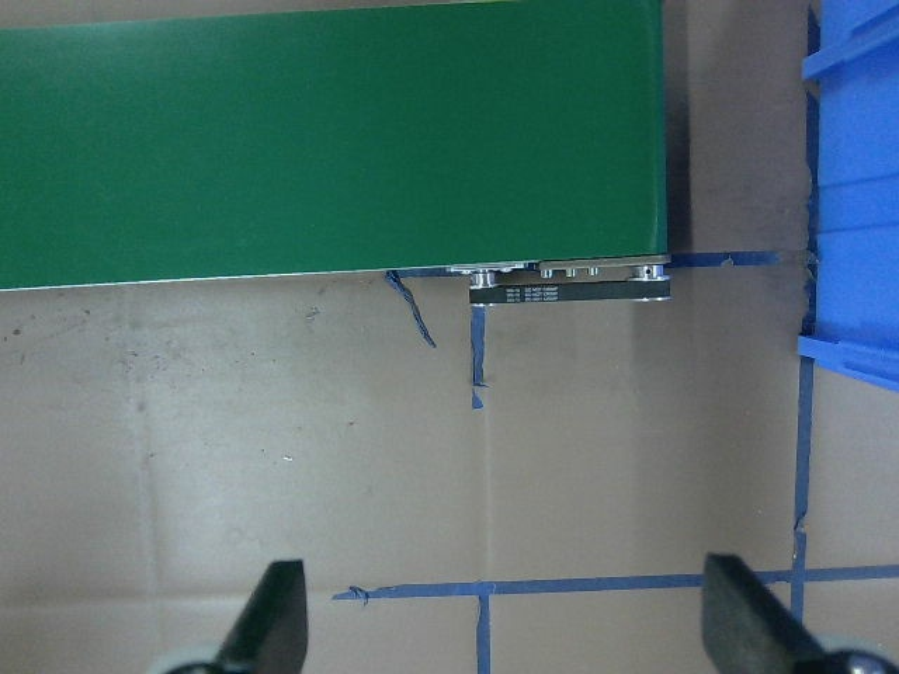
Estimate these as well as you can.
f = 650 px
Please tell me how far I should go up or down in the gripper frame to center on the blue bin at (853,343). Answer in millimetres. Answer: Up: 32 mm.
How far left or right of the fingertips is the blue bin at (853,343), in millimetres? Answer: Right: 237 mm.
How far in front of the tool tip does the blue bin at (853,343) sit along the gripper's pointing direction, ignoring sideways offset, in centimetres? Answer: Around 24.6 cm.
